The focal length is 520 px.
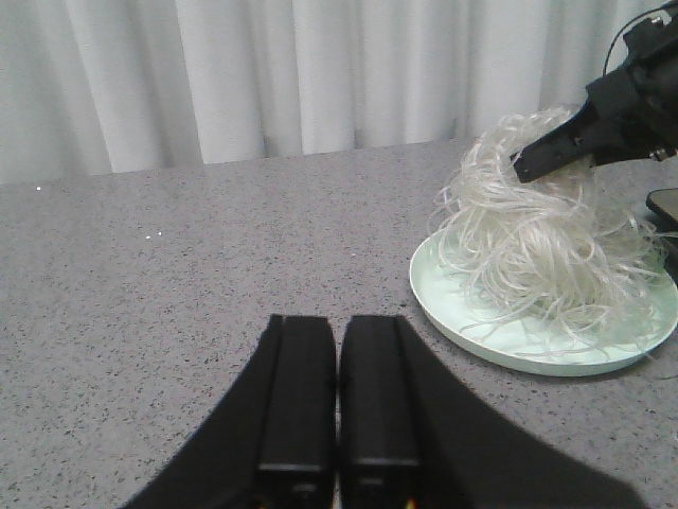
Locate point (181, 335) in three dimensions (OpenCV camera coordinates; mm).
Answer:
(-116, 76, 381)

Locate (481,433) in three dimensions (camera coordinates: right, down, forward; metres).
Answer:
(0.019, 0.028, 0.072)

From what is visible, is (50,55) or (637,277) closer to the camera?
(637,277)

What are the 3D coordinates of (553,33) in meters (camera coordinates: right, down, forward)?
(0.273, -0.252, 0.670)

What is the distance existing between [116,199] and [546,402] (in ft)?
1.612

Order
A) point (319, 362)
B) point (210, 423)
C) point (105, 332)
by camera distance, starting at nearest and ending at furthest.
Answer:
point (210, 423) → point (319, 362) → point (105, 332)

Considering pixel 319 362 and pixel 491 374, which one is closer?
pixel 319 362

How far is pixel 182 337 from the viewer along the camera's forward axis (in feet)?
1.243

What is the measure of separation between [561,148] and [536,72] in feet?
1.289

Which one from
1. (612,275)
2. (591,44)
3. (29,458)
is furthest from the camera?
(591,44)

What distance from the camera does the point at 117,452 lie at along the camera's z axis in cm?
29.7

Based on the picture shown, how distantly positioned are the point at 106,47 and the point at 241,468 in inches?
25.17

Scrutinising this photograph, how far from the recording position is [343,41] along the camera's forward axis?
0.637 metres

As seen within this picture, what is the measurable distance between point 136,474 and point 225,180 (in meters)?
0.389

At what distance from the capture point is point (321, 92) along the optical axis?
0.650m

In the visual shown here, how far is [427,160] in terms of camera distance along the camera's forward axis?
2.091 ft

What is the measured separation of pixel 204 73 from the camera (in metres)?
0.619

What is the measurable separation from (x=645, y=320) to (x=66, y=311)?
1.407ft

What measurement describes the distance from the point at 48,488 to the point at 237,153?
1.522ft

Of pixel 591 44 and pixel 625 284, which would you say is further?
pixel 591 44

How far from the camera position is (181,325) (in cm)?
39.2

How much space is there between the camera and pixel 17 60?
0.617 m

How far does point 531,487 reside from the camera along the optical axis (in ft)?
0.199
